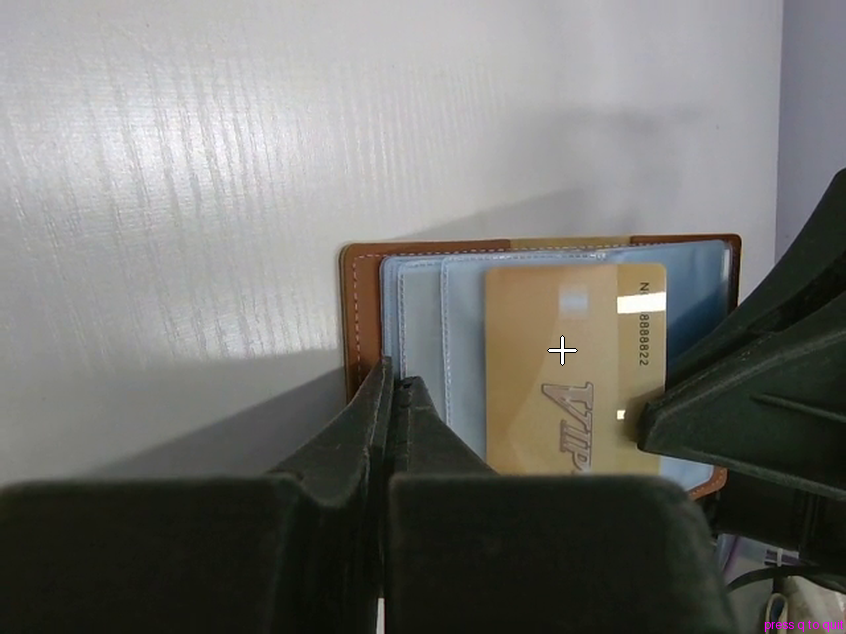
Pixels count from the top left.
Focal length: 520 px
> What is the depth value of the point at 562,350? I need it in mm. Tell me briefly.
155 mm, roughly.
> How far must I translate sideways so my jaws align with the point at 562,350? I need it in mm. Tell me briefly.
47 mm right.
